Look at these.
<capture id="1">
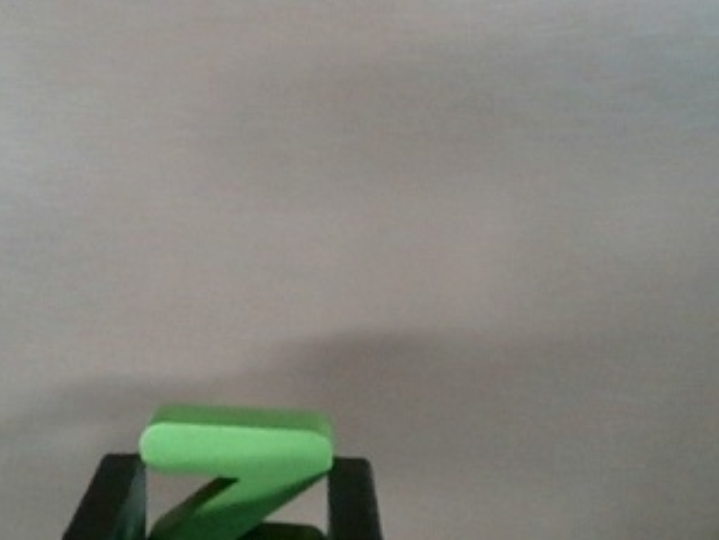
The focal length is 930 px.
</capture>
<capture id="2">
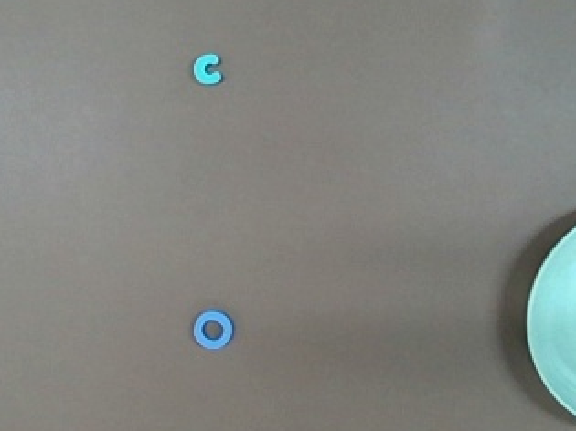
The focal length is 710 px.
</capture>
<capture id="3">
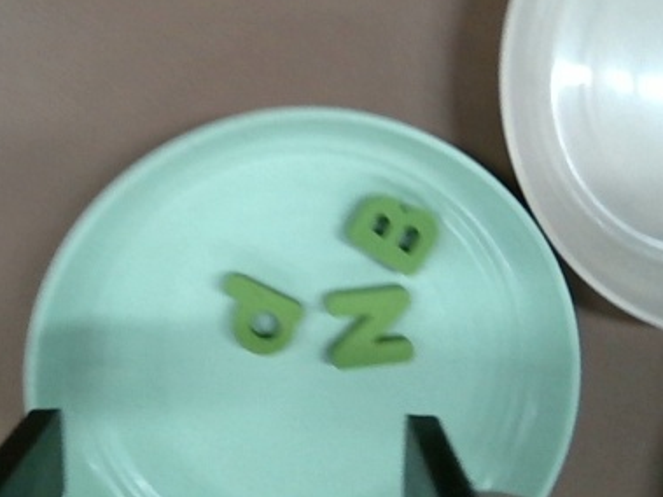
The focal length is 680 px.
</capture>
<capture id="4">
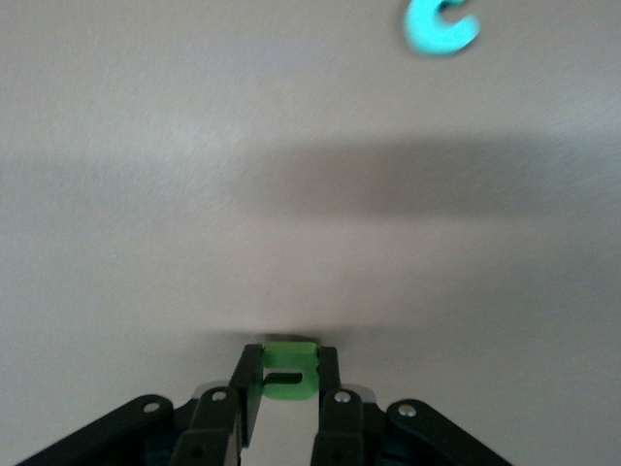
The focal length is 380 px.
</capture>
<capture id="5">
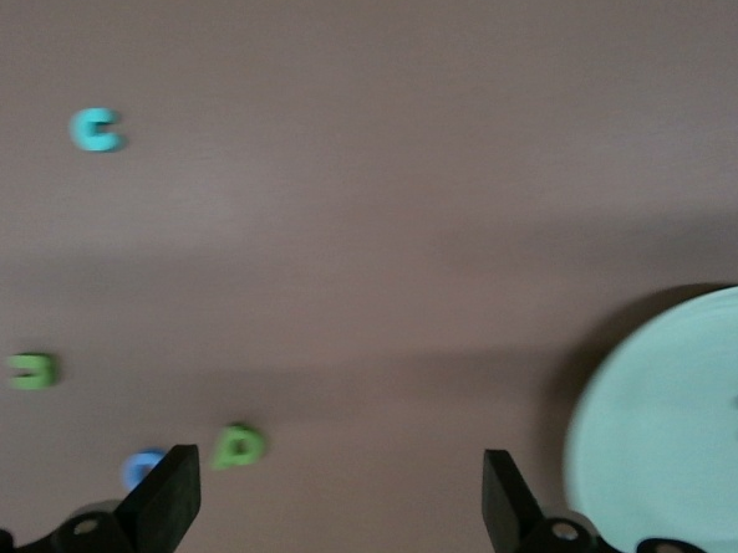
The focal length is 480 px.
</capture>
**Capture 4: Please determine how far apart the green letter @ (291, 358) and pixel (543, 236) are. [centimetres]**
11.2 cm

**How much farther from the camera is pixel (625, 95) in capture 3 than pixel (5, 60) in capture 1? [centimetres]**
7.1 cm

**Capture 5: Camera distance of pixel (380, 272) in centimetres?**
28.9 cm

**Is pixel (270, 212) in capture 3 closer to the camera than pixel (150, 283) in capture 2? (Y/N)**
Y

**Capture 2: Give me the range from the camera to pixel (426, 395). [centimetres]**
63.7 cm

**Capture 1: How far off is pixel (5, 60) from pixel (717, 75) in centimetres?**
15.4 cm

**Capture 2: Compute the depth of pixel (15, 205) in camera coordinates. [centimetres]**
58.6 cm

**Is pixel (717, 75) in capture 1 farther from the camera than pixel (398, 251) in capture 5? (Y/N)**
N

